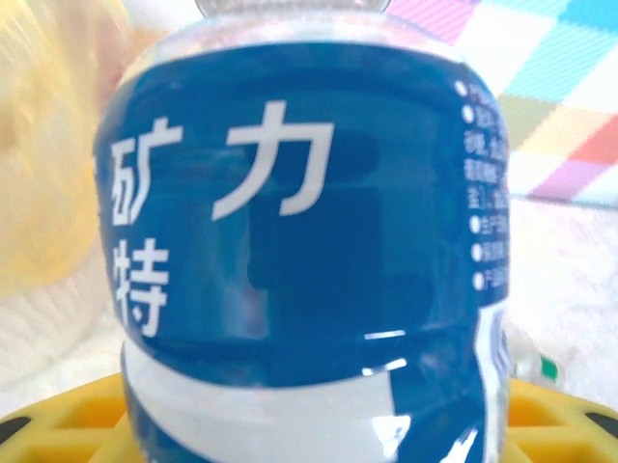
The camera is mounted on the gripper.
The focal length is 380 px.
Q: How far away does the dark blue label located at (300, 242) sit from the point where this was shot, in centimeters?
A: around 5.3 centimeters
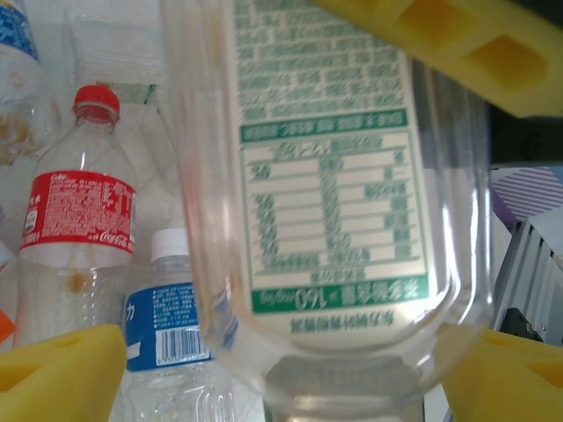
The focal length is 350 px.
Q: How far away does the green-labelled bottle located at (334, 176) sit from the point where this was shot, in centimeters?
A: around 5.8 centimeters
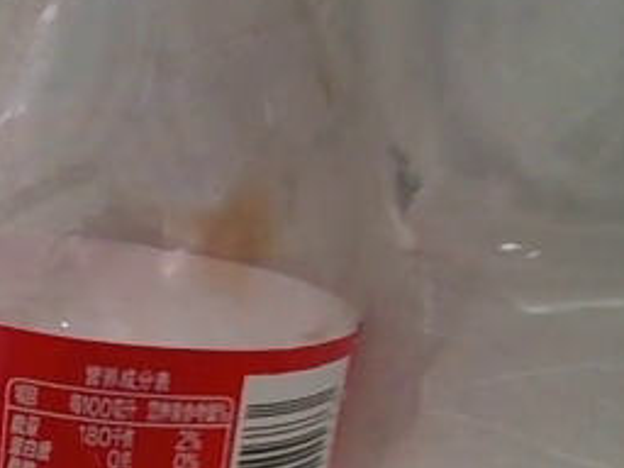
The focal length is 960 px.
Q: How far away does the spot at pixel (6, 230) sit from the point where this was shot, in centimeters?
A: around 10.0 centimeters
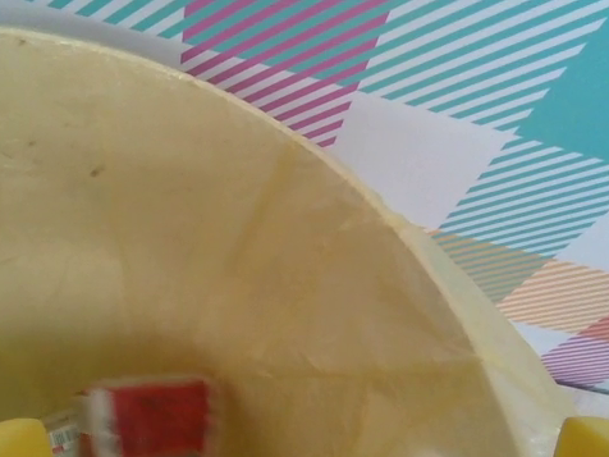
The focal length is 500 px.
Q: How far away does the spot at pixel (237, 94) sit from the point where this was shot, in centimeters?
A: around 26.1 centimeters
